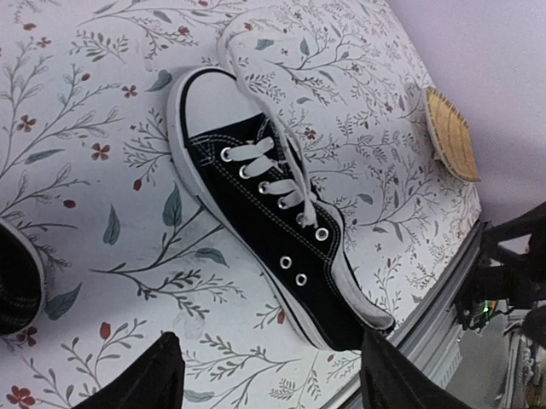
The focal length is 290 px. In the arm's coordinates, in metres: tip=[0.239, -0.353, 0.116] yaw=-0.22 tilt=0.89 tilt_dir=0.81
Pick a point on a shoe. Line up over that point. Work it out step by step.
Shoe: at (21, 267)
Spot straight below the gripper: (185, 314)
Offset right in the image ≈ -0.104 m
Offset up in the image ≈ 0.020 m
Image right, in the arm's axes = (cos(yaw), sin(yaw)) = (cos(-0.22), sin(-0.22)) = (0.976, -0.218)
Image up, in the arm's axes = (-sin(yaw), cos(yaw)) = (0.218, 0.976)
Move = offset right * image right + offset up * image up = -0.104 * (0.976, -0.218) + 0.020 * (0.218, 0.976) = (-0.097, 0.042) m
Goal = tip + move = (0.239, -0.353) + (-0.097, 0.042) = (0.142, -0.311) m
Length of the move = sqrt((-0.097)^2 + 0.042^2) = 0.106 m
Already lined up (within 0.02 m)? 0.106 >= 0.02, so no
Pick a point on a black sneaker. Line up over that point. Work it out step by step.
Black sneaker: at (237, 165)
Spot straight below the gripper: (185, 314)
Offset right in the image ≈ 0.018 m
Offset up in the image ≈ 0.097 m
Image right, in the arm's axes = (cos(yaw), sin(yaw)) = (cos(-0.22), sin(-0.22)) = (0.976, -0.218)
Image up, in the arm's axes = (-sin(yaw), cos(yaw)) = (0.218, 0.976)
Move = offset right * image right + offset up * image up = 0.018 * (0.976, -0.218) + 0.097 * (0.218, 0.976) = (0.039, 0.091) m
Goal = tip + move = (0.239, -0.353) + (0.039, 0.091) = (0.278, -0.262) m
Length of the move = sqrt(0.039^2 + 0.091^2) = 0.099 m
Already lined up (within 0.02 m)? 0.099 >= 0.02, so no
